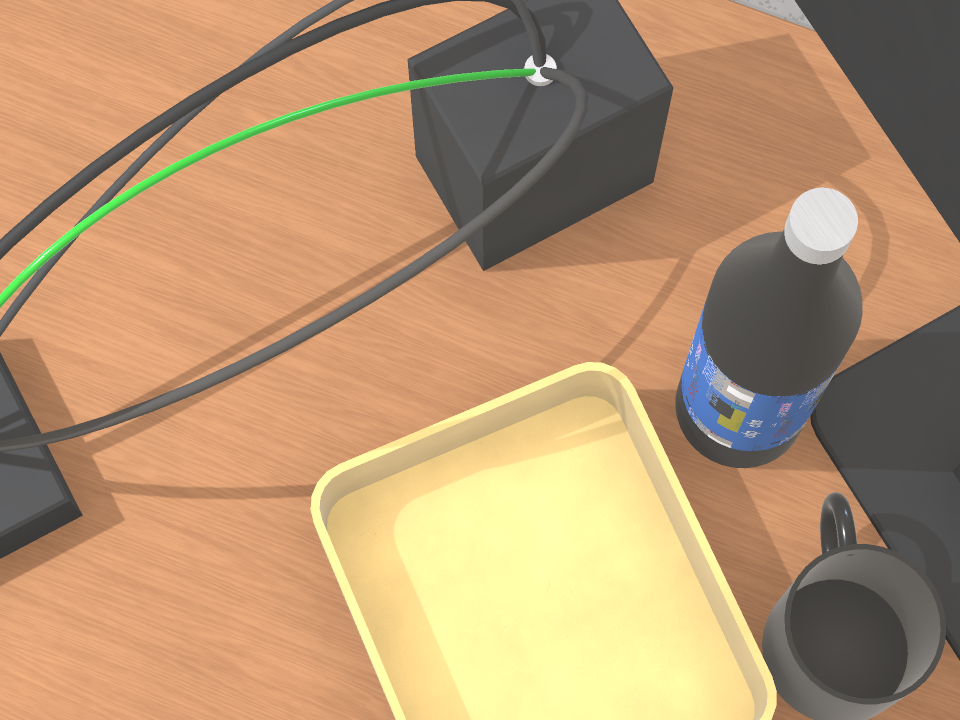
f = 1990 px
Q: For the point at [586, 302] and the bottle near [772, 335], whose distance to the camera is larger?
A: The point at [586, 302].
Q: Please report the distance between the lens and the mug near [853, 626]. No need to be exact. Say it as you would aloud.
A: One thousand one hundred twenty-one millimetres.
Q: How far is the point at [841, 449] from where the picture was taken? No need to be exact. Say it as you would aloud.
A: One thousand one hundred forty-five millimetres.
